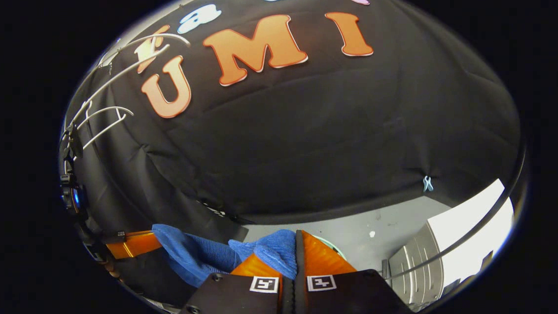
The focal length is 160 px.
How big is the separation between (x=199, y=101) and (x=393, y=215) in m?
1.366

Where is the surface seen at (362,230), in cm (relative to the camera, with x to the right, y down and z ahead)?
(55.4, 55.5, 84.2)

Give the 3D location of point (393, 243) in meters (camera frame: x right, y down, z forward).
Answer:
(0.710, 0.606, 0.647)

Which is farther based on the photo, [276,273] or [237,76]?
[237,76]

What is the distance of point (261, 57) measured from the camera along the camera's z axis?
49.4 cm

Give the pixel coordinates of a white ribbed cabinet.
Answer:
[441, 260]

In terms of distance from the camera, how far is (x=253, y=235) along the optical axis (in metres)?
1.111

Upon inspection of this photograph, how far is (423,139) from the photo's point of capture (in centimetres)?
60.7

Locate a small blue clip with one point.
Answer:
[427, 183]

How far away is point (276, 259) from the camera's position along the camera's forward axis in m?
0.084

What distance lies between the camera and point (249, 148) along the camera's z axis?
2.362 feet

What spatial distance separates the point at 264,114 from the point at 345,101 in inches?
13.30

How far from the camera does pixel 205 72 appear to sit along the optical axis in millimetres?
516

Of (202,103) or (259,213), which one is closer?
(202,103)

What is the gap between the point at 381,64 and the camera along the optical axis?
472 mm

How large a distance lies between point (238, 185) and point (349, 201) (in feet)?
2.258

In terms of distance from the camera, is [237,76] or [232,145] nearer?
[237,76]

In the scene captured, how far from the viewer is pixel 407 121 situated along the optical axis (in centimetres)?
58.0

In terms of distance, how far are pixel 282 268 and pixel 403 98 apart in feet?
2.769

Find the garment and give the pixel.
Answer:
[194, 250]
